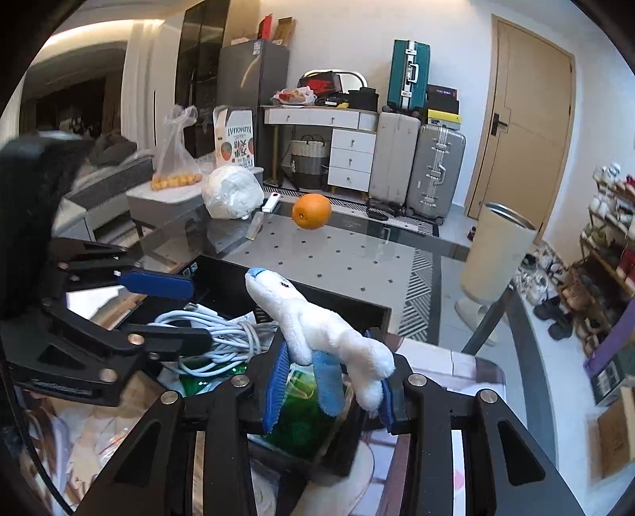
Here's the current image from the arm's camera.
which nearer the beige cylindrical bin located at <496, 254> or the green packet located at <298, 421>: green packet
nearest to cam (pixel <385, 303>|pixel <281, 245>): pixel <385, 303>
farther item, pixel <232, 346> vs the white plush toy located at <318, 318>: pixel <232, 346>
